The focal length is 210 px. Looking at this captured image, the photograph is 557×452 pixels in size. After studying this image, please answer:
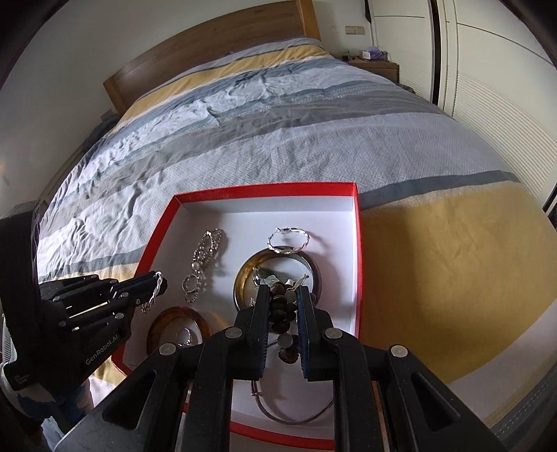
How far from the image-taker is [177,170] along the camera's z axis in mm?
338

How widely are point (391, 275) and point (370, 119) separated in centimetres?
28.1

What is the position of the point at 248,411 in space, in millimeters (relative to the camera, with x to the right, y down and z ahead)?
(-27, 135, 124)

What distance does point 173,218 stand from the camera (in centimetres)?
23.2

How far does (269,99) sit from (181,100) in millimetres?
677

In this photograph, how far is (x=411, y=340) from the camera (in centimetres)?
12.5

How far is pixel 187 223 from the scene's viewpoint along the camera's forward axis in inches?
9.81

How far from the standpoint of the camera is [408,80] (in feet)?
3.351

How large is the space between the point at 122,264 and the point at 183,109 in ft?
2.372

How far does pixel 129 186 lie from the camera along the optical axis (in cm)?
36.7

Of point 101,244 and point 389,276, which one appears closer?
point 389,276

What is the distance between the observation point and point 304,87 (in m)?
0.504

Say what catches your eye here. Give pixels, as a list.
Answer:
- dark bead bracelet (281, 312)

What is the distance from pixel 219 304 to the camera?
0.601ft

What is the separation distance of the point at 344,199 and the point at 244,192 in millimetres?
100

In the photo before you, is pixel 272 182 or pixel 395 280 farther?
pixel 272 182

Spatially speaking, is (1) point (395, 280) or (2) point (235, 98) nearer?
(1) point (395, 280)

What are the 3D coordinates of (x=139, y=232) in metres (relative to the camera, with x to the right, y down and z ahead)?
(-0.215, -0.007, 0.268)
